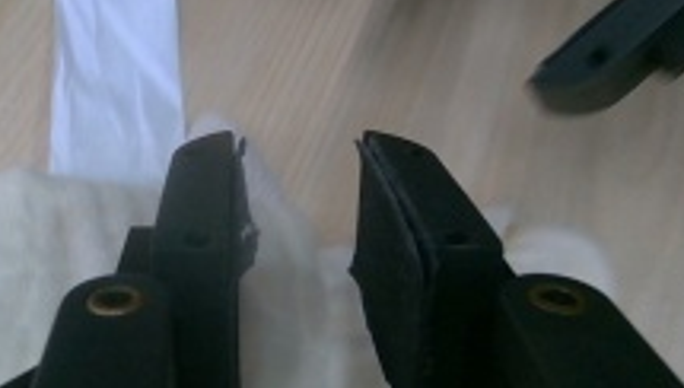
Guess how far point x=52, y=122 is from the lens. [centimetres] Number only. 14.1
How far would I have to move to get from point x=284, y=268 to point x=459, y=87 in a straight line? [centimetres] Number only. 6.7
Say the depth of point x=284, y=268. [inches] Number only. 5.7
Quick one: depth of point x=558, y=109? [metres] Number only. 0.139
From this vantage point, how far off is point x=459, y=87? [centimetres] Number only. 17.7
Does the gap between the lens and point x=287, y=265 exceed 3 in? yes
